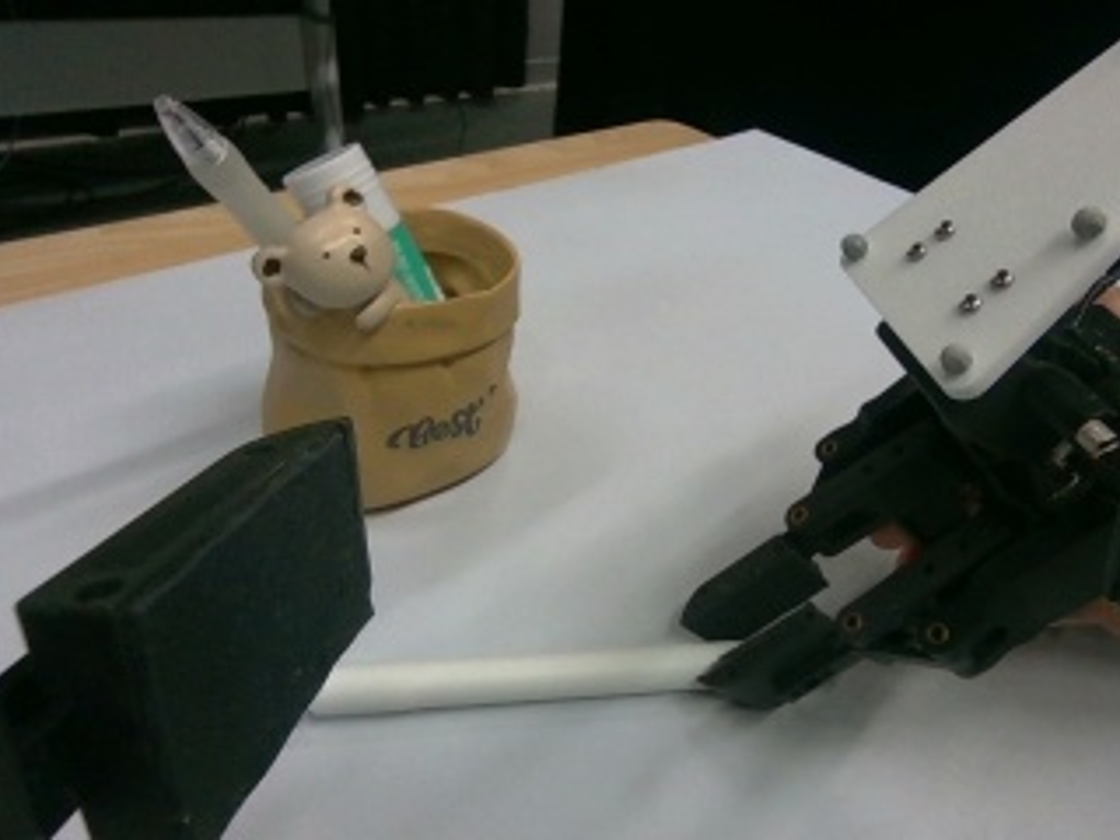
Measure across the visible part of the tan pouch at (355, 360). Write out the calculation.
True size: about 7.2 cm
Endpoints: (271, 360), (509, 360)
Size in the image = 509 - 271 = 238 px
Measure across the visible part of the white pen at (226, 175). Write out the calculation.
True size: about 4.2 cm
Endpoints: (155, 99), (285, 237)
Size in the image = sqrt((285 - 155)^2 + (237 - 99)^2) = 190 px
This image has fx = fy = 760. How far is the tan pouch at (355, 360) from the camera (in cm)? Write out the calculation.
Depth = focal length * true size / size in the image = 760 * 7.2 / 238 = 23.0 cm
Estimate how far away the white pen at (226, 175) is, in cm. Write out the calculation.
Depth = focal length * true size / size in the image = 760 * 4.2 / 190 = 16.8 cm
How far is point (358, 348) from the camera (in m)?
0.214
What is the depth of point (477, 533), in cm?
25.5
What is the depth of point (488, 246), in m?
0.262
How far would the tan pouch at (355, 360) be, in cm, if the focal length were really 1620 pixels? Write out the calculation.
Depth = focal length * true size / size in the image = 1620 * 7.2 / 238 = 49.0 cm
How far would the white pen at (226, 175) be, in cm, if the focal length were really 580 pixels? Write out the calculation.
Depth = focal length * true size / size in the image = 580 * 4.2 / 190 = 12.8 cm
